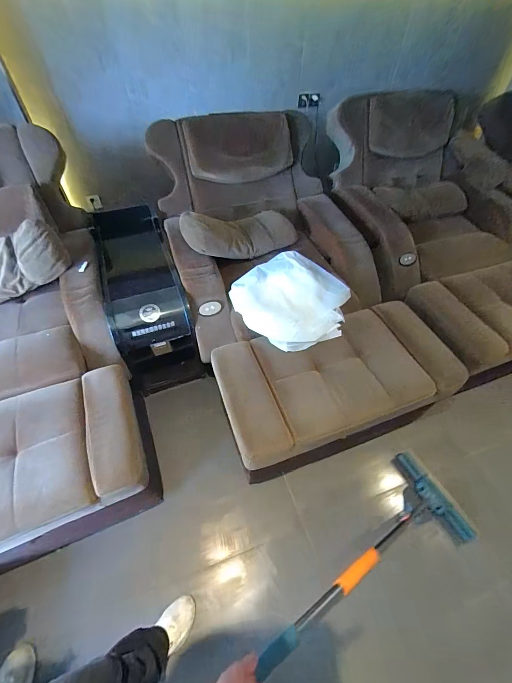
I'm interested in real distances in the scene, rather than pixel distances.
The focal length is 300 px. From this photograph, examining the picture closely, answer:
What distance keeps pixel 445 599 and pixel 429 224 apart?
1.870m

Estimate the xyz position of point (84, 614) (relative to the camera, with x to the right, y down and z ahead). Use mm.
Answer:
(-621, 989, 1092)

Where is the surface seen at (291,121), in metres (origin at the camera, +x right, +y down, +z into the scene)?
(0.195, -1.205, 1.650)

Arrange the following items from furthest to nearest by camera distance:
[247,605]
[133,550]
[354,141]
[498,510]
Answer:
[354,141] → [498,510] → [133,550] → [247,605]

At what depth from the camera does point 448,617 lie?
1.226 meters

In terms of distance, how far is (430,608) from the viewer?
126.5 cm

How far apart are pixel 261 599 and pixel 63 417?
0.974 m

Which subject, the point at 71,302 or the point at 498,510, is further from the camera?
the point at 498,510

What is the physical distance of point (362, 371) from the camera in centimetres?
111.2

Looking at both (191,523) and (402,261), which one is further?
(402,261)

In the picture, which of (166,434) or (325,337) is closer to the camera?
(325,337)

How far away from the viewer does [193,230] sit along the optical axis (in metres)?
1.372

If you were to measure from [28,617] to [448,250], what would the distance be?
251.5 cm

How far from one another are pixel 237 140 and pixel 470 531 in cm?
202.0

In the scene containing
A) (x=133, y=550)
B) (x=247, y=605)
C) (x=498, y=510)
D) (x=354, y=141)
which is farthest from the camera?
(x=354, y=141)

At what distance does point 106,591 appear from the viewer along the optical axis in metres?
1.155

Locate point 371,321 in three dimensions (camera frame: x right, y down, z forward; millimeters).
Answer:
(535, -91, 1394)

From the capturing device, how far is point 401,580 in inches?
54.28

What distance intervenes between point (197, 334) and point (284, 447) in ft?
2.018

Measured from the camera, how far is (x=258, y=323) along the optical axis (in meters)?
1.242

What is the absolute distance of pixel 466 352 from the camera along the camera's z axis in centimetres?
134.1

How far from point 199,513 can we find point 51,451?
2.305ft

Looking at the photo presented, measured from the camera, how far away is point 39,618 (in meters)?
1.076
